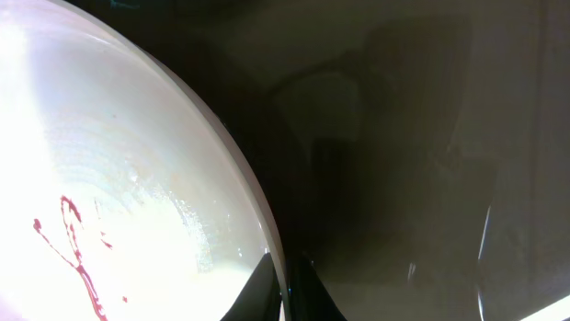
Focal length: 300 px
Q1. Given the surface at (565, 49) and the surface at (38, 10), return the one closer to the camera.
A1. The surface at (565, 49), I think.

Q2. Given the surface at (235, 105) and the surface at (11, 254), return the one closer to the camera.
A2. The surface at (235, 105), I think.

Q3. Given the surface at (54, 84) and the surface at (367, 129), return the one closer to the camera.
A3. The surface at (367, 129), I think.

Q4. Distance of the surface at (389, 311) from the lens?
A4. It's 0.090 m away.

